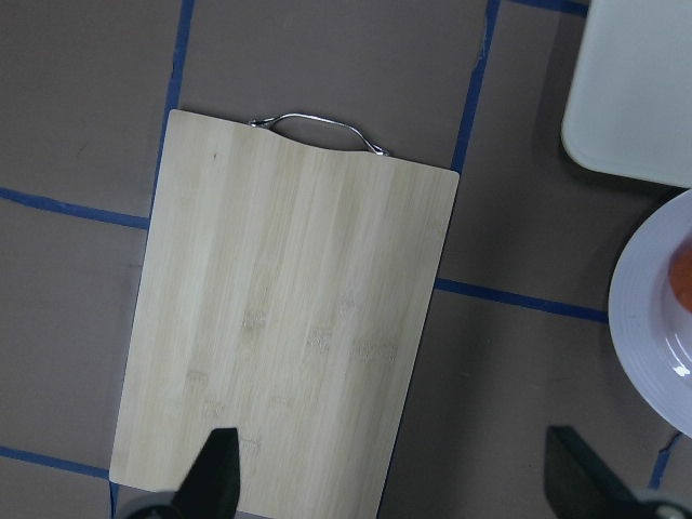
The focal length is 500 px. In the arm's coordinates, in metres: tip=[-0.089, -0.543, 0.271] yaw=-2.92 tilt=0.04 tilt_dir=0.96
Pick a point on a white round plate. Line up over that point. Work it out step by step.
White round plate: at (650, 324)
Spot straight below the gripper: (372, 289)
Error right in the picture ≈ 0.230 m
Error up in the picture ≈ -0.031 m
Picture right, in the arm's axes = (cos(yaw), sin(yaw)) = (cos(-2.92), sin(-2.92)) = (-0.976, -0.220)
Picture up, in the arm's axes = (-sin(yaw), cos(yaw)) = (0.220, -0.976)
Move = error right × picture right + error up × picture up = 0.230 × (-0.976, -0.220) + (-0.031) × (0.220, -0.976) = (-0.231, -0.020) m
New position = tip + move = (-0.089, -0.543) + (-0.231, -0.020) = (-0.320, -0.563) m
Distance to move = √((-0.231)² + (-0.020)²) = 0.232 m
Lined up already (within 0.02 m)? 0.232 ≥ 0.02, so no
